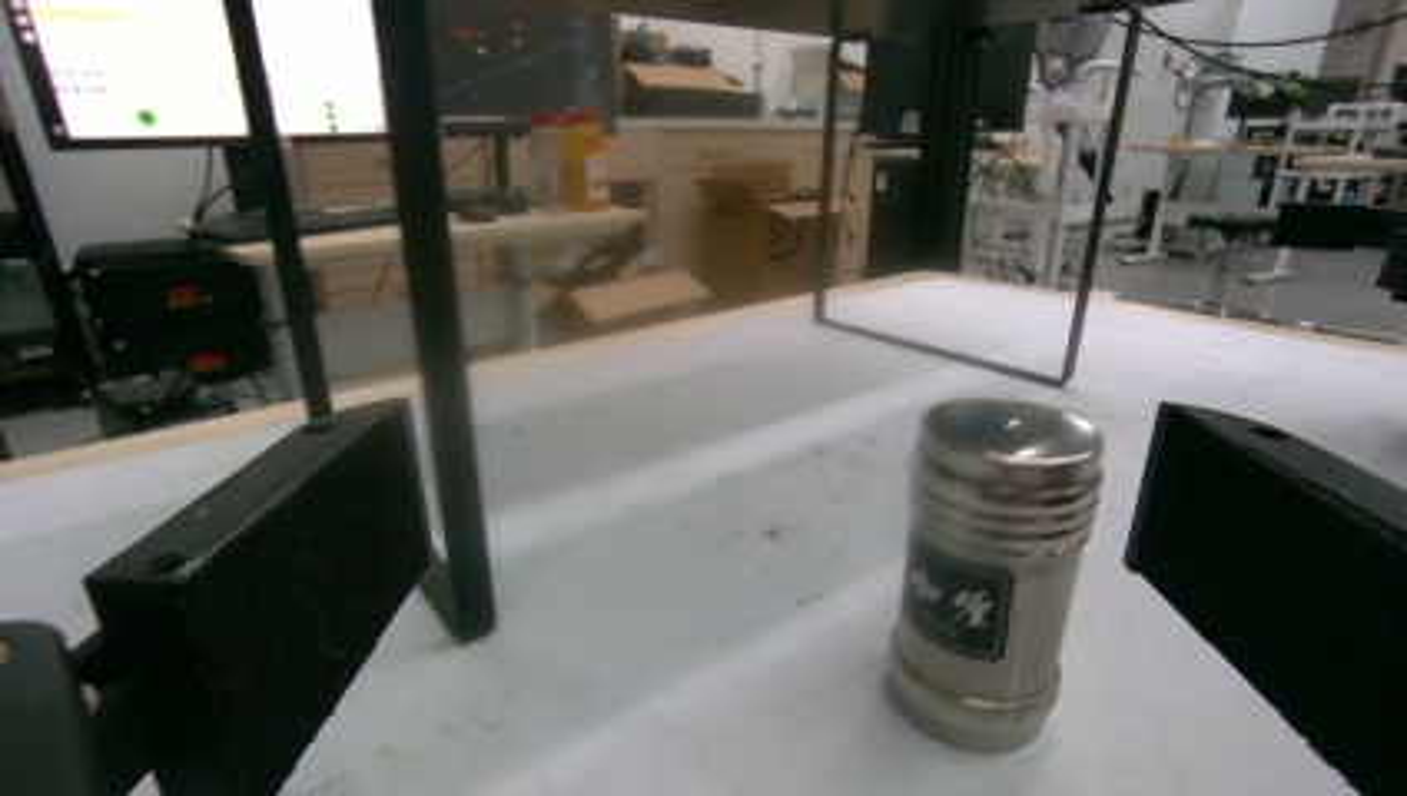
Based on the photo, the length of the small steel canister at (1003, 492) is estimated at 0.085 m.
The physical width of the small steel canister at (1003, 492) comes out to 0.036 m.
